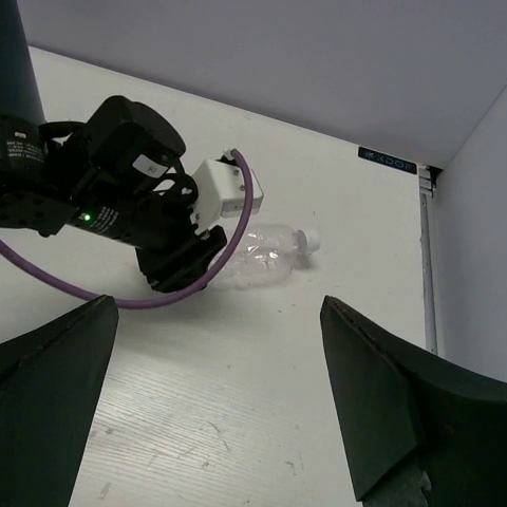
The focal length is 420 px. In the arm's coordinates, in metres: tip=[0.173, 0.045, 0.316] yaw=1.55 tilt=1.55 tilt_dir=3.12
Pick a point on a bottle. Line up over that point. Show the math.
Bottle: at (269, 250)
Spot straight below the gripper: (179, 473)
Offset right in the image ≈ 0.098 m
Offset up in the image ≈ 0.282 m
Image right, in the arm's axes = (cos(yaw), sin(yaw)) = (cos(1.55), sin(1.55)) = (0.021, 1.000)
Image up, in the arm's axes = (-sin(yaw), cos(yaw)) = (-1.000, 0.021)
Move = offset right × image right + offset up × image up = 0.098 × (0.021, 1.000) + 0.282 × (-1.000, 0.021) = (-0.280, 0.104) m
New position = tip + move = (0.173, 0.045) + (-0.280, 0.104) = (-0.107, 0.149) m
Length of the move = √((-0.280)² + 0.104²) = 0.299 m
Lined up before moving (within 0.02 m)? 0.299 ≥ 0.02, so no
